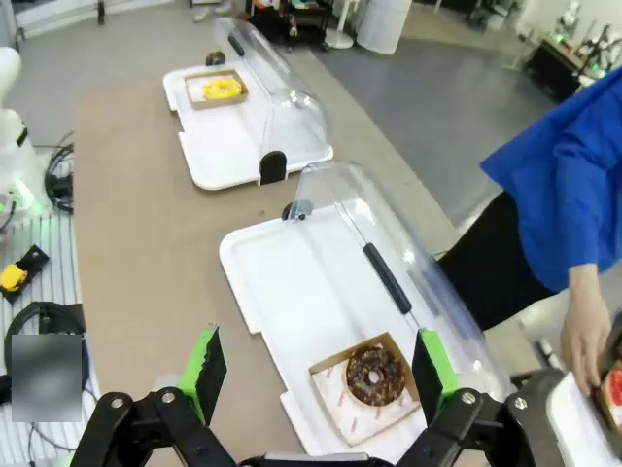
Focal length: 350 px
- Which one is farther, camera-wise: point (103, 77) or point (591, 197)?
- Point (103, 77)
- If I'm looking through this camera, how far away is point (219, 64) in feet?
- Around 2.9 ft
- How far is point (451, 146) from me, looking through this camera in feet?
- Around 8.0 ft
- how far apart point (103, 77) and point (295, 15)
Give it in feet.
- Around 5.4 ft
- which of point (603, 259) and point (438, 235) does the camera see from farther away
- Point (438, 235)
